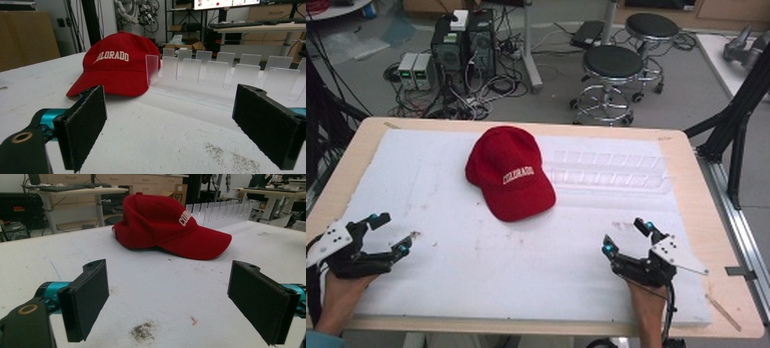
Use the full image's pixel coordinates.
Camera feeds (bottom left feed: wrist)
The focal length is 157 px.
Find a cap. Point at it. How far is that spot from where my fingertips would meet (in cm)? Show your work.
Where the fingertips would meet: pixel (166, 271), depth ≈ 11.4 cm
Cap: pixel (169, 228), depth ≈ 30.6 cm
Ahead = object depth - fingertip depth = 30.6 - 11.4 = 19.2 cm
Right of the fingertips ≈ 2.3 cm
Down from the fingertips ≈ -7.0 cm
Straight-line distance = √(ahead² + right² + down²) = √(19.2² + 2.3² + (-7.0)²) = 20.6 cm
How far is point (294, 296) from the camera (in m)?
0.06
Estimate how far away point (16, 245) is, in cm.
31.2
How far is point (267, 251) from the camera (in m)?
0.34
